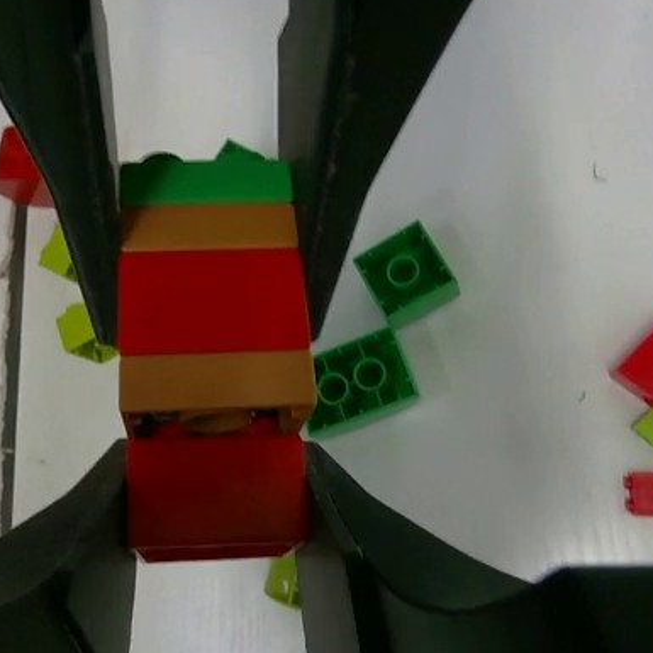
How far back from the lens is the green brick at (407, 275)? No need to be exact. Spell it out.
twenty-eight centimetres

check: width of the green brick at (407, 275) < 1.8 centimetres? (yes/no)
no

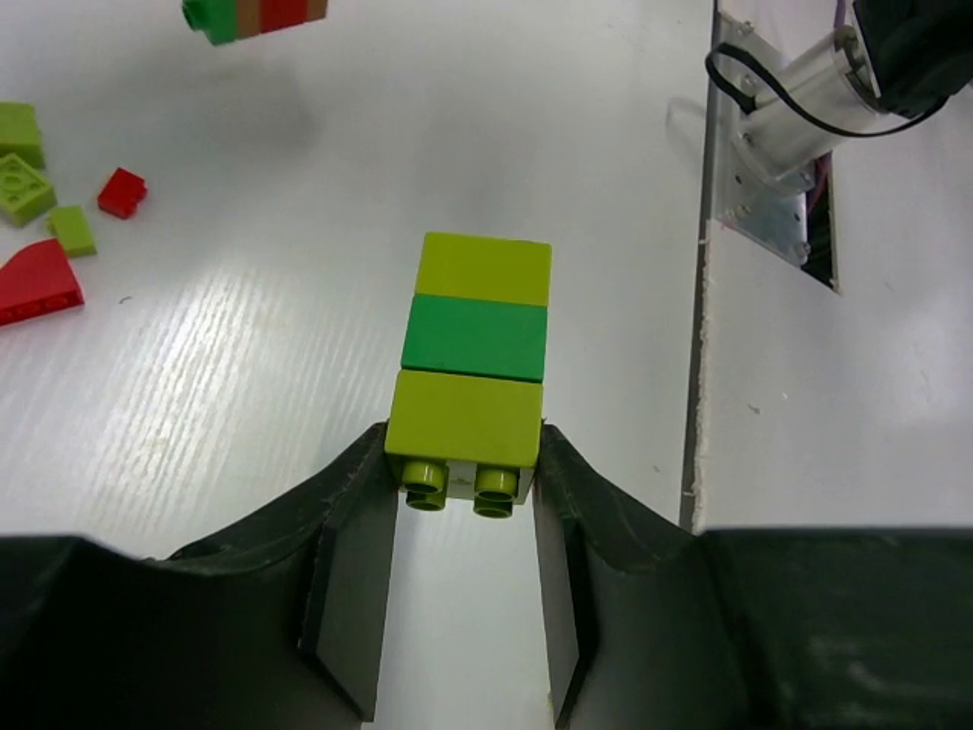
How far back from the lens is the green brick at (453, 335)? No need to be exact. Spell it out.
thirteen centimetres

